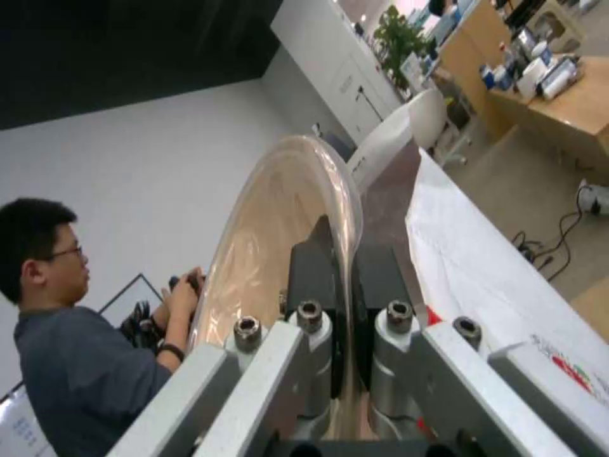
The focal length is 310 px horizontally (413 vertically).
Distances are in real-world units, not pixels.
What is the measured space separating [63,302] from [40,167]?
2457 millimetres

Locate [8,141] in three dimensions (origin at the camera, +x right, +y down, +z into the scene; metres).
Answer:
(-2.466, -0.568, 2.530)

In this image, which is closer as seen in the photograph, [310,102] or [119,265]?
[119,265]

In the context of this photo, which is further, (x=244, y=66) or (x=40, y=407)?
(x=244, y=66)

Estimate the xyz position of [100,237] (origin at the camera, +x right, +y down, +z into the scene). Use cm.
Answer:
(-175.6, 3.2, 263.3)

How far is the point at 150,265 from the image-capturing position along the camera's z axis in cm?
278.8

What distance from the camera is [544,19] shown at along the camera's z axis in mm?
2439

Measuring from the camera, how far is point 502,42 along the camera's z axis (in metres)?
2.410

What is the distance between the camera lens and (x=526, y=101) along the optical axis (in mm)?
1745

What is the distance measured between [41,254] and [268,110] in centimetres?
480.8

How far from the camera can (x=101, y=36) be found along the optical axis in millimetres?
3150

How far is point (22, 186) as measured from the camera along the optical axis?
2443mm

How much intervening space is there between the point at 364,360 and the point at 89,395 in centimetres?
77.0

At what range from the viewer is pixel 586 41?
227.6 centimetres

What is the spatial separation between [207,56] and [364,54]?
7.728 ft

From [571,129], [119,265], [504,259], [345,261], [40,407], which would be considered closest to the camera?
[345,261]

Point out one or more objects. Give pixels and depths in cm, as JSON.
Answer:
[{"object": "bowl", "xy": [273, 235], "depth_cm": 19.6}]

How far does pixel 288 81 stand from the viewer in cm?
526.7
